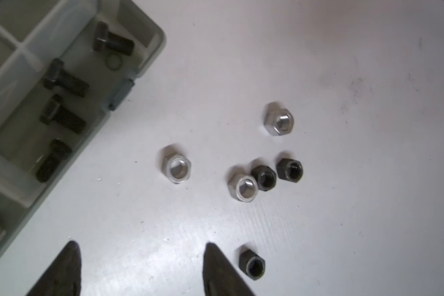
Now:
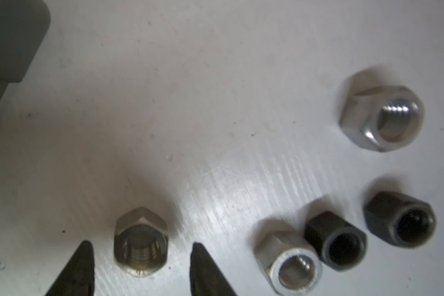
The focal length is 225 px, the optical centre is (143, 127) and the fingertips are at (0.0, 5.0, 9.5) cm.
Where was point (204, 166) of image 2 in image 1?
[205, 137]
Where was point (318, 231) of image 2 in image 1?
[256, 171]
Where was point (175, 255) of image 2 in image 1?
[192, 175]
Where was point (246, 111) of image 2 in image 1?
[225, 113]
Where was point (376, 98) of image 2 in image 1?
[276, 112]
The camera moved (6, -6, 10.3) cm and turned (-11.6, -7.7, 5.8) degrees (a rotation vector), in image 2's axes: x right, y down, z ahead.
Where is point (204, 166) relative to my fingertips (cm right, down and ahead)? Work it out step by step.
Same point in image 1: (205, 137)
Lens distortion: small
Without the rotation = (205, 137) rotated by (11.6, 7.7, -5.8) degrees = (239, 82)
Parallax in y = 82 - 166 = -84 px
Pixels from centre = 82 - 127 = -45 px
Depth = (focal length * move down - pixels from centre * move ahead) / parallax = (225 * (-6) - (-45) * 10.3) / (-84) = (-1350 - (-463.5)) / (-84) = -886.5 / (-84) = 10.6 cm
Right of the camera = (x - centre x) * depth / focal length = (204 - 143) * 10.6 / 225 = 2.9 cm
Down from the camera = (y - centre y) * depth / focal length = (166 - 127) * 10.6 / 225 = 1.8 cm
From the fingertips = (right, down, depth) - fingertips = (2.9, 1.8, 10.6) - (0.0, 5.0, 9.5) = (2.9, -3.2, 1.1) cm
Between the fingers? no
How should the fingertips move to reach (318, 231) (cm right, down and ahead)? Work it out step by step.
Same point in image 1: (256, 171)
Lens distortion: small
Without the rotation = (256, 171) rotated by (11.6, 7.7, -5.8) degrees = (297, 113)
Parallax in y = 113 - 231 = -118 px
Pixels from centre = 113 - 127 = -14 px
Depth = (focal length * move down - pixels from centre * move ahead) / parallax = (225 * (-6) - (-14) * 10.3) / (-118) = (-1350 - (-144.2)) / (-118) = -1205.8 / (-118) = 10.2 cm
Right of the camera ≈ 7.9 cm
Down from the camera ≈ 4.4 cm
From the fingertips = (right, down, depth) - fingertips = (7.9, 4.4, 10.2) - (0.0, 5.0, 9.5) = (7.9, -0.6, 0.7) cm
Between the fingers? no
